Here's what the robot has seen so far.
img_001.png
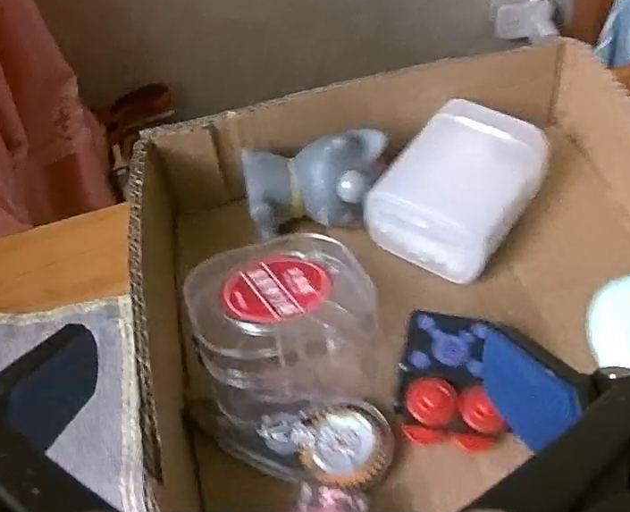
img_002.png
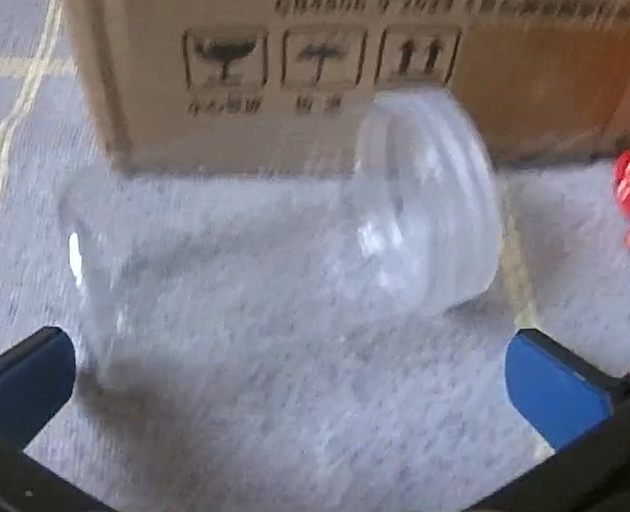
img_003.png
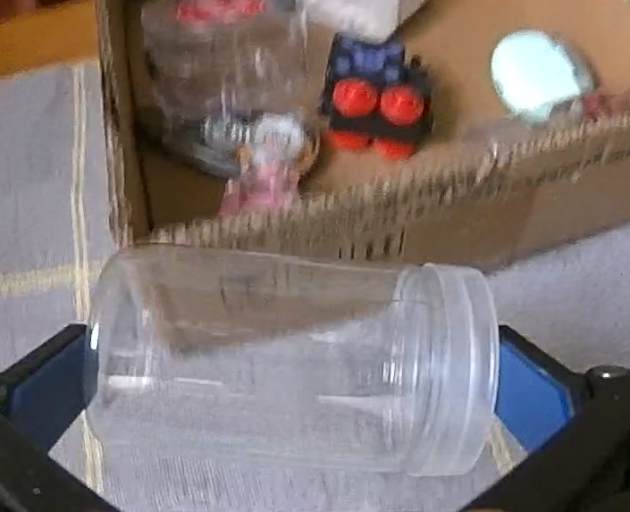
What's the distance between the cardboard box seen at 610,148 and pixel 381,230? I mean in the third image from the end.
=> 13.7 cm
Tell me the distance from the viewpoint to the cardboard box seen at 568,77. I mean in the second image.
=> 17.2 cm
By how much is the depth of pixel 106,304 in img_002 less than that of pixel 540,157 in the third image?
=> 6.3 cm
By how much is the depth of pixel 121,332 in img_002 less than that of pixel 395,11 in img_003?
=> 17.8 cm
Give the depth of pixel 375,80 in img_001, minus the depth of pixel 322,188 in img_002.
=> 14.6 cm
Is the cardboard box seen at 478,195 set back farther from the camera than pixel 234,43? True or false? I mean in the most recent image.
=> false
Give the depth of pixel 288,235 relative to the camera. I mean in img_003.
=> 22.1 cm
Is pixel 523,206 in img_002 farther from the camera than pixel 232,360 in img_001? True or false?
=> false
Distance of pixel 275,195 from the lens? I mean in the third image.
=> 28.4 cm
